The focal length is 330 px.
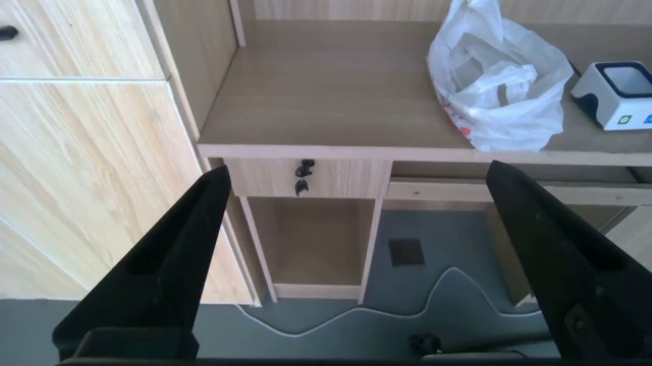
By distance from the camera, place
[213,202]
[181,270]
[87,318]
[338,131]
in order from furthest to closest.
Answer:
[338,131] → [213,202] → [181,270] → [87,318]

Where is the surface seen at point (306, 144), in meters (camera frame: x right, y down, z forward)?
(-0.028, -0.064, 0.495)

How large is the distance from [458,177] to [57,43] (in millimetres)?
593

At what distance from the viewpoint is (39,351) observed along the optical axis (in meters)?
0.869

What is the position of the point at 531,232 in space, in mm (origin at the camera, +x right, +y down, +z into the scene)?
(62, 13, 102)

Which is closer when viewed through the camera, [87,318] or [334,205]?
[87,318]

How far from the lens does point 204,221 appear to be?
0.106 metres

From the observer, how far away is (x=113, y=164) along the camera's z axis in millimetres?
523

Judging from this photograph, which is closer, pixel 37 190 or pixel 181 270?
pixel 181 270

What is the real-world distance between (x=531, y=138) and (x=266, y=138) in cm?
38.0

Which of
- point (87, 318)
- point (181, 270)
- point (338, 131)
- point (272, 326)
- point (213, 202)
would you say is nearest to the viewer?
point (87, 318)

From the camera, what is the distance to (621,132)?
53.0 cm

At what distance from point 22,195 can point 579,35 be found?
1.146 metres

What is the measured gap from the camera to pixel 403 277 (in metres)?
1.019

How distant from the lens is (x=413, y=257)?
105.6 centimetres

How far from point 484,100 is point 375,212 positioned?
11.33 inches

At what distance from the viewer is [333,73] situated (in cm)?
61.6

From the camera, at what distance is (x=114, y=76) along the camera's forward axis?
1.364 feet

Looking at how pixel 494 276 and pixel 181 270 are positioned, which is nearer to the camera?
pixel 181 270

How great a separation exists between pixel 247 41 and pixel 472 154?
48.4 cm

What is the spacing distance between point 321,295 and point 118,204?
0.566 m

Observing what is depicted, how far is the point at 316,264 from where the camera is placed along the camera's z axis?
927 mm

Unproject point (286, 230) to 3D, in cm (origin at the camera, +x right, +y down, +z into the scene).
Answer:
(-11.3, 12.3, 98.7)
